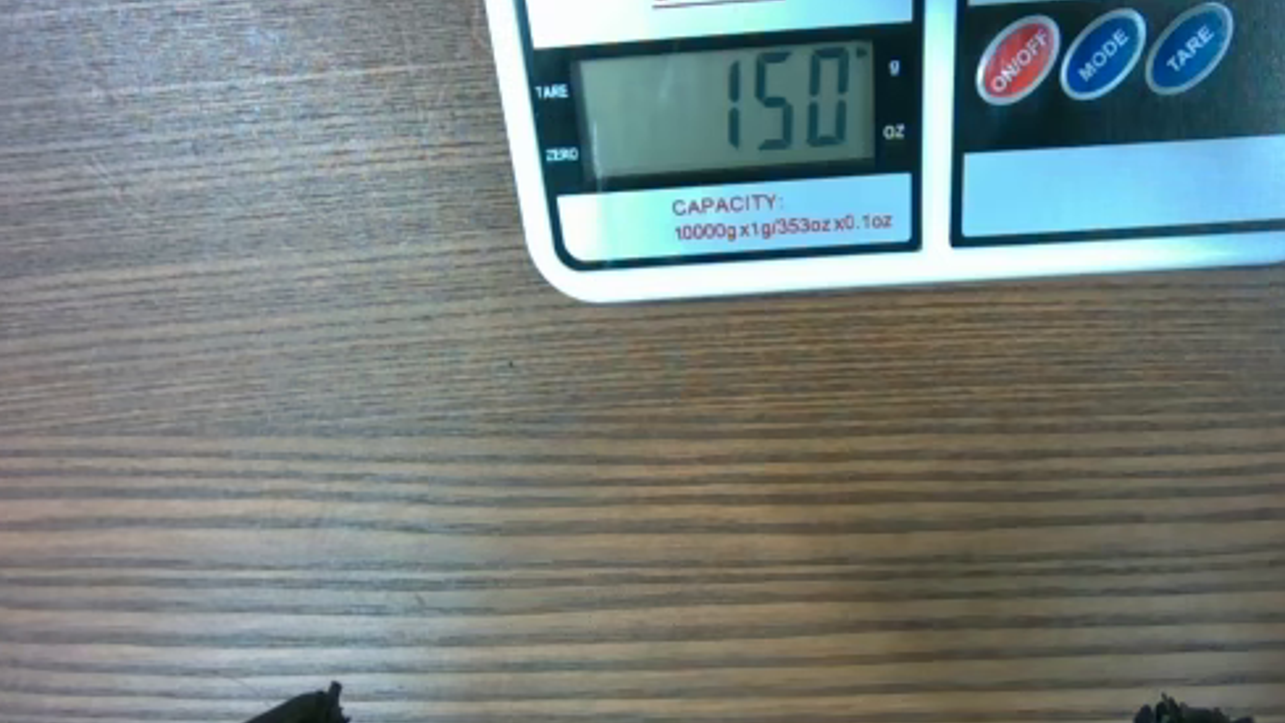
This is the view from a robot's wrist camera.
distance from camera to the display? 14.9 centimeters
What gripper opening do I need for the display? 1.9 centimeters
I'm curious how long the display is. 5.1 centimeters
